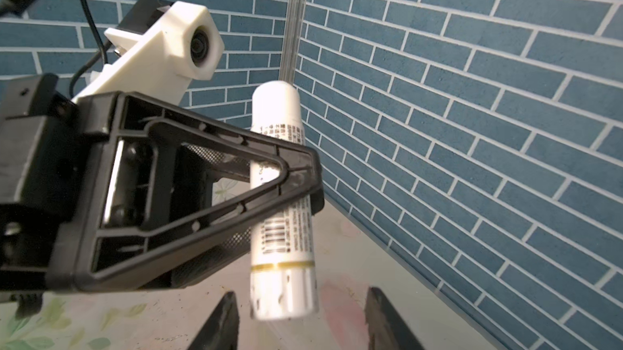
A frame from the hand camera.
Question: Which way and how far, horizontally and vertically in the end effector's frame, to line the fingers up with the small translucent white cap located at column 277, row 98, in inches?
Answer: 0.3in left, 2.0in up.

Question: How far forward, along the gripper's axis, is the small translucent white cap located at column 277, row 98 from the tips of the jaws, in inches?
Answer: 2.3in forward.

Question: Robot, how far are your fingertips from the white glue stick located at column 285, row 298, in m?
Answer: About 0.004m.

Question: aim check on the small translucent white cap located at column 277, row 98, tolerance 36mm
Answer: nope

